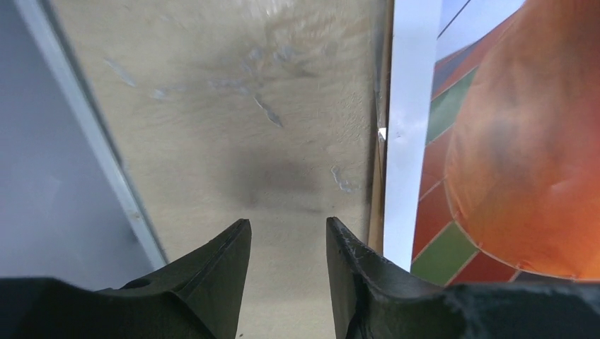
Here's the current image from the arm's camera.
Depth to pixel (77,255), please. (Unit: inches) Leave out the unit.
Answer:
7.0
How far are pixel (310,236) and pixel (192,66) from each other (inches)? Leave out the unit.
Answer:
4.0
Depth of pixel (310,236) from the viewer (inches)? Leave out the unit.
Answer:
6.6
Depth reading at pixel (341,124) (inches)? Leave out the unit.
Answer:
5.2
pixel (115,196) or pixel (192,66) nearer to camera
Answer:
pixel (192,66)
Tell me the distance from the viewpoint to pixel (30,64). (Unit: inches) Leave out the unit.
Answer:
5.3
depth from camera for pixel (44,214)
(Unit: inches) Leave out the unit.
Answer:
6.3
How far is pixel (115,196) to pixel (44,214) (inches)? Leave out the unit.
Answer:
1.3
